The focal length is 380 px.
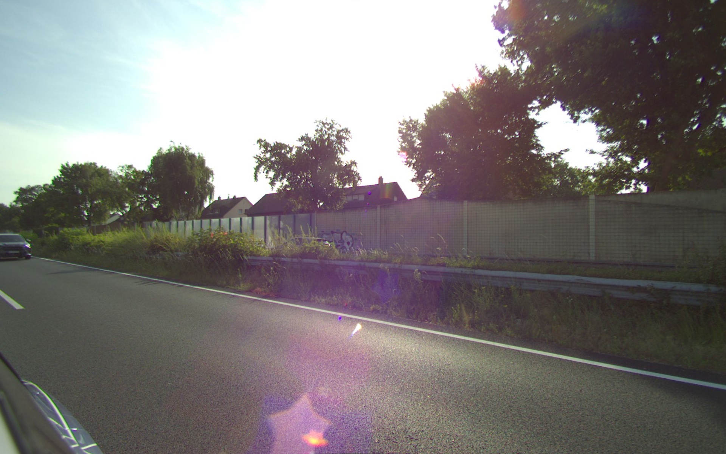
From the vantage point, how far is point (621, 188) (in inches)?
767

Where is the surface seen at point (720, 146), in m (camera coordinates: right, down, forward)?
(17.33, -3.66, 18.02)

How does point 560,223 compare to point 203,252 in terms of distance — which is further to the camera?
point 560,223

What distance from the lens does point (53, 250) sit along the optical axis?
28.8m

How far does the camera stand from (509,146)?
2286cm

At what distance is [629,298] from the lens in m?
5.88

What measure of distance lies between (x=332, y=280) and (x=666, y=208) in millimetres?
14274

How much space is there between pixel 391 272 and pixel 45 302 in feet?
25.5

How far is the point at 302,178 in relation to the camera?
3709cm

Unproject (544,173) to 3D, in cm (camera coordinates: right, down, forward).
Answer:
(1121, -304, 2261)

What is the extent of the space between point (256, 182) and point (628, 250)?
94.7ft

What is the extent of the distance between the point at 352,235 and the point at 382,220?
8.69 feet

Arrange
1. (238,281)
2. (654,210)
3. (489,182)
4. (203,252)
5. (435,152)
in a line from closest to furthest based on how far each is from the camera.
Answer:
(238,281) < (203,252) < (654,210) < (435,152) < (489,182)

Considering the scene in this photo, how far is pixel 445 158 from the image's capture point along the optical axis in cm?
2300

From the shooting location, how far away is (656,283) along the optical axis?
562 centimetres

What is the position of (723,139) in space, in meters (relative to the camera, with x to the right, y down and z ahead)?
(17.13, -3.91, 17.64)

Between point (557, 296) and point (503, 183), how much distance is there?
61.5ft

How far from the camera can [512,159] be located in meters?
26.6

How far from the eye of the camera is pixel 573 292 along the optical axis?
20.9 ft

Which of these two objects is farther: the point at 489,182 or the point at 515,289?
the point at 489,182

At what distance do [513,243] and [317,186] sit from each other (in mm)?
20995

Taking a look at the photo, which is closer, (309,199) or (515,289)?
(515,289)

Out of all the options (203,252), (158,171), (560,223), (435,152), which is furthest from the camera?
(158,171)
